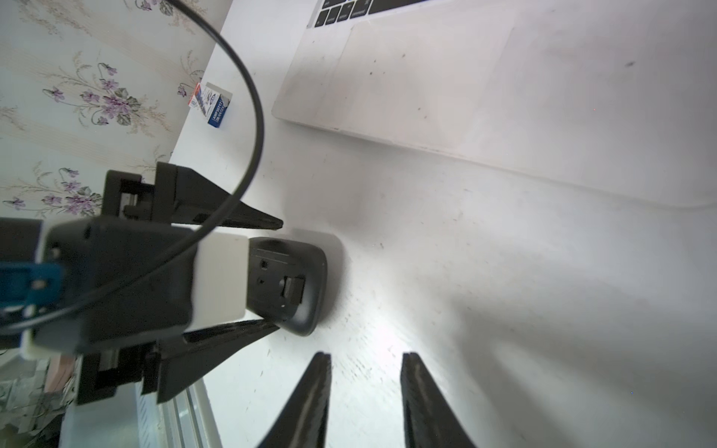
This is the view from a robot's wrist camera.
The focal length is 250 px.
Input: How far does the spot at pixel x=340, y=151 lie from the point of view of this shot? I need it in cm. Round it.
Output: 20 centimeters, roughly.
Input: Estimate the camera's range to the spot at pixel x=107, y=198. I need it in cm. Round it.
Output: 13 centimeters from the camera.
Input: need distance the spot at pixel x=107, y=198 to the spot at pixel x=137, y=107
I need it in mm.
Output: That's roughly 588 millimeters.
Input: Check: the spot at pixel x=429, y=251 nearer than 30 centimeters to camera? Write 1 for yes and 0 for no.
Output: 1
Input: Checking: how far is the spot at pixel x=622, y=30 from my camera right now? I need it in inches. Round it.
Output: I'd say 4 inches.
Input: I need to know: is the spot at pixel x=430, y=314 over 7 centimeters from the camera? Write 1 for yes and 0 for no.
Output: 1
